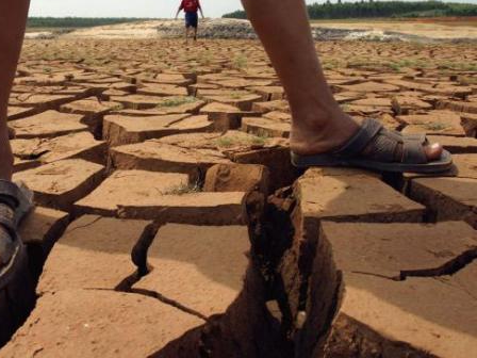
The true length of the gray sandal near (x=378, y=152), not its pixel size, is 0.206 m.
